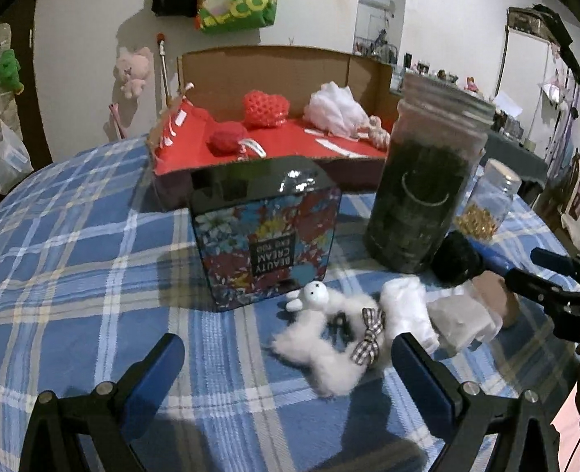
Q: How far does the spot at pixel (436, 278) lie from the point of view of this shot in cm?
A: 15.9
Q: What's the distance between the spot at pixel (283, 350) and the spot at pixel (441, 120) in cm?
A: 13.9
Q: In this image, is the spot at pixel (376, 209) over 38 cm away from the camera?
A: no
